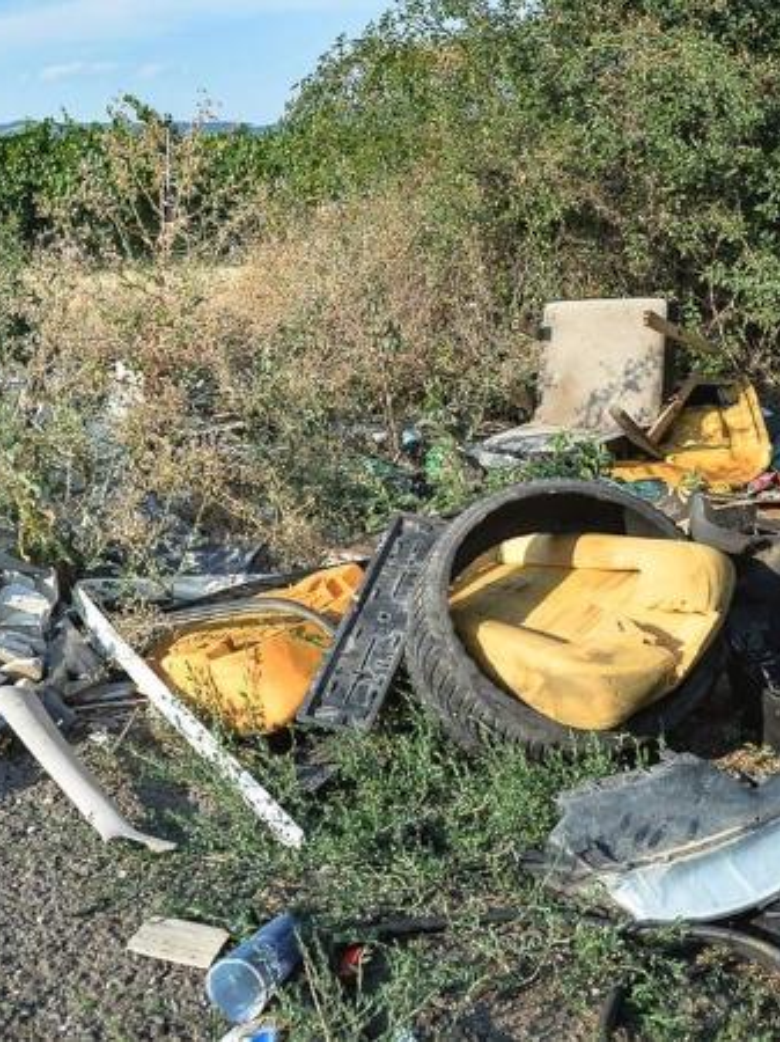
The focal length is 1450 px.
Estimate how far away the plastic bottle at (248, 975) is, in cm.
307.2
